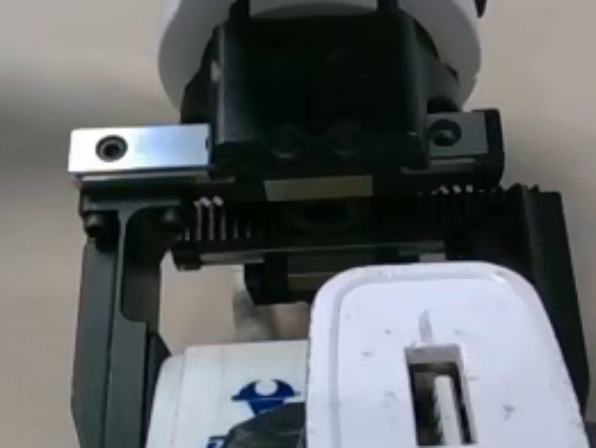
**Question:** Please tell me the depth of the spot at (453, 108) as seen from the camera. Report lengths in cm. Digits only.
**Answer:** 16.6

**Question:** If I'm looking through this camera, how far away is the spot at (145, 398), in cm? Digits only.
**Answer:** 13.6

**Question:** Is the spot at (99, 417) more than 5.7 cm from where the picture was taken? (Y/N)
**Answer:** Y

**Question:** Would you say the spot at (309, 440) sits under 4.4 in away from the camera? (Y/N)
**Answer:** Y

